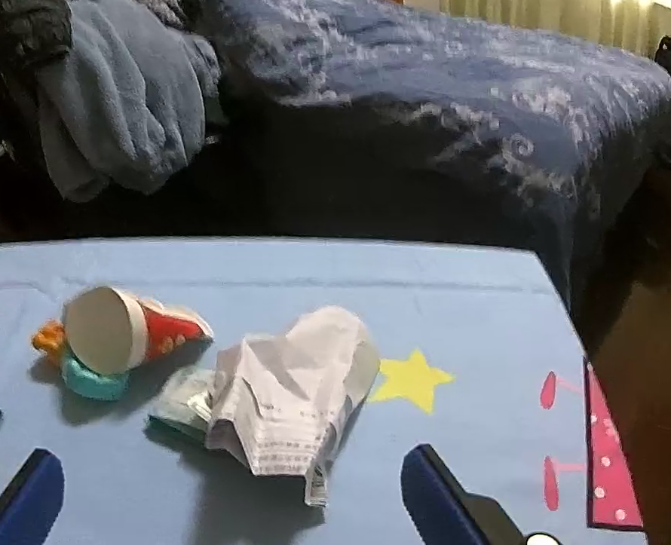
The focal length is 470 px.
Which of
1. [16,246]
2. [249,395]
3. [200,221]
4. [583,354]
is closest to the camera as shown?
[249,395]

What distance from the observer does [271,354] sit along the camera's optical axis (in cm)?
21.3

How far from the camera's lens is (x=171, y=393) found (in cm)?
22.8

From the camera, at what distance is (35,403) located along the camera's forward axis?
9.09 inches

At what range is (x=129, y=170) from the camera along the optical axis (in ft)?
2.210

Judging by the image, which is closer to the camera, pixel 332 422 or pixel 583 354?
pixel 332 422

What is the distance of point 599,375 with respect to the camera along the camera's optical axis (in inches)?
36.15

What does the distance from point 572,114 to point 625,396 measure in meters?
0.657

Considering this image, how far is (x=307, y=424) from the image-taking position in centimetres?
18.6

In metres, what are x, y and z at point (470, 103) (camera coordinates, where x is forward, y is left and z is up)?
(0.571, -0.186, 0.223)

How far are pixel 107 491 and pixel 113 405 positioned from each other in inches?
2.32

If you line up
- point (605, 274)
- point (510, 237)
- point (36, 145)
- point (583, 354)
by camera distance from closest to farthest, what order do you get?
point (583, 354) → point (510, 237) → point (36, 145) → point (605, 274)

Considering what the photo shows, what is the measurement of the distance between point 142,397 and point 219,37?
0.751 metres

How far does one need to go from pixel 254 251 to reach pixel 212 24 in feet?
2.080

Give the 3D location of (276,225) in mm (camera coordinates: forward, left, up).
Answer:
(892, 113, 92)

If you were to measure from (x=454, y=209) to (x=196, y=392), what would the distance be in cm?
45.4

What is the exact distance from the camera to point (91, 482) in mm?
192

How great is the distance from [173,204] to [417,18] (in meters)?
1.594

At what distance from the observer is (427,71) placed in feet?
2.206

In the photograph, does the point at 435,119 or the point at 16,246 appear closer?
the point at 16,246

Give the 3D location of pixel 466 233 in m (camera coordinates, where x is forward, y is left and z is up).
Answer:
(0.591, -0.172, 0.053)

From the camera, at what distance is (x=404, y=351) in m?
0.278

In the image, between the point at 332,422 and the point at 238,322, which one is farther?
the point at 238,322
